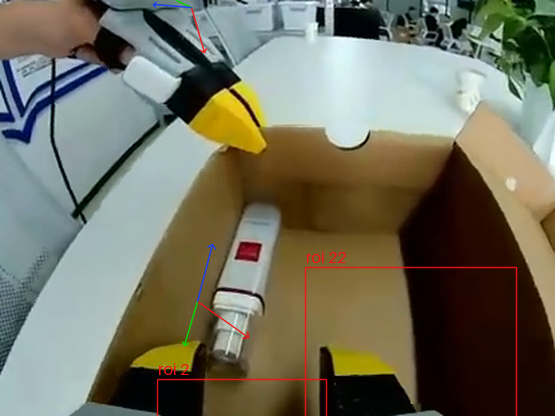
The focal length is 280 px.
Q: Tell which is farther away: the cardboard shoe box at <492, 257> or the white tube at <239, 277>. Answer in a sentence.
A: Of the cardboard shoe box at <492, 257> and the white tube at <239, 277>, the one with the larger depth is the white tube.
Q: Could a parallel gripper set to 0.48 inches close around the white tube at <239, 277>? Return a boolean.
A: False
